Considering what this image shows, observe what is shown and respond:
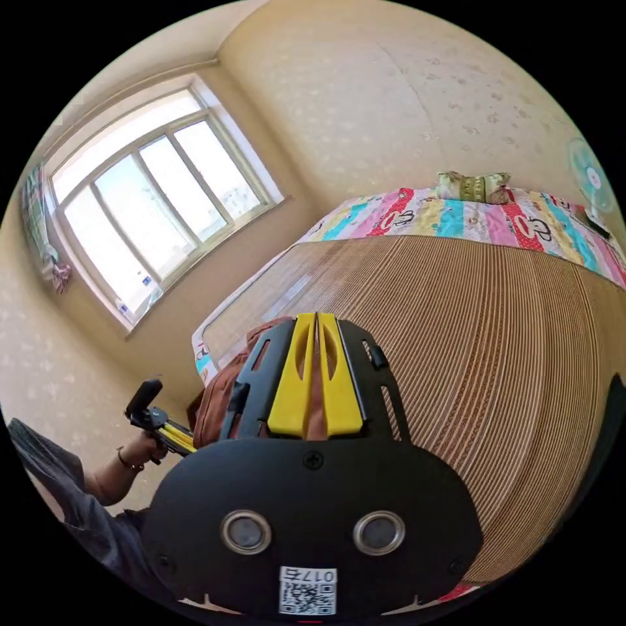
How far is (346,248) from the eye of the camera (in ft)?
2.872

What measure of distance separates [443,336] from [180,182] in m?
2.342

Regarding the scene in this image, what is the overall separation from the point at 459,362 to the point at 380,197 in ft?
4.904

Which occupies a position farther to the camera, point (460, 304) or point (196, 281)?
point (196, 281)

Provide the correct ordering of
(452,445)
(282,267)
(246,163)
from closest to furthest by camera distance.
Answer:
1. (452,445)
2. (282,267)
3. (246,163)

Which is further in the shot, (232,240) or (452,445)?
(232,240)

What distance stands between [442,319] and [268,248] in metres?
1.737

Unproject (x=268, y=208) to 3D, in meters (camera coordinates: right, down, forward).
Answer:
(-0.459, -1.180, 1.663)

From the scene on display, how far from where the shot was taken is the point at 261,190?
1741mm

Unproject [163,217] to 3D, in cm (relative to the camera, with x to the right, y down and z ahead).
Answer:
(-145.4, -101.1, 124.7)

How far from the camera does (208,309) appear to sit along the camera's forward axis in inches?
60.50

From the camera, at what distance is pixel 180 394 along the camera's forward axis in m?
1.528

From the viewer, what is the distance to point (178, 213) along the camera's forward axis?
1308mm

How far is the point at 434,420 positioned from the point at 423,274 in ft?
1.447

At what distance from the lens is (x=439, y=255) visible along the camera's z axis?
1.731 ft

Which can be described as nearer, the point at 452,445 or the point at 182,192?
the point at 452,445

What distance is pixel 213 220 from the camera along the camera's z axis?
157.9cm

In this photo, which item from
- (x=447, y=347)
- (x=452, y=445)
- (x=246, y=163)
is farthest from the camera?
(x=246, y=163)

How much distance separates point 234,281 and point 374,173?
1.622m

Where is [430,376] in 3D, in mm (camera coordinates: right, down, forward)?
(243, 114, 318)

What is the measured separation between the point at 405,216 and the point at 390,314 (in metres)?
0.761

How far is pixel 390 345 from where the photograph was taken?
0.415m

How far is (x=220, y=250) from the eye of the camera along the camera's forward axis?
57.86 inches
